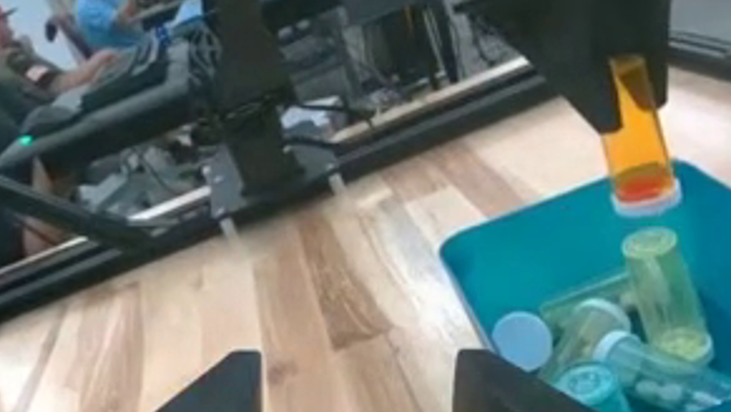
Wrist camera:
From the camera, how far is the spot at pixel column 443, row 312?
49.1 centimeters.
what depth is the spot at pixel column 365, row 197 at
71.2 centimeters.
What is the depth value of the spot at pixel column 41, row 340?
66.2 centimeters.
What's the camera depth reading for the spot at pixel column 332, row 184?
75.2 centimeters.
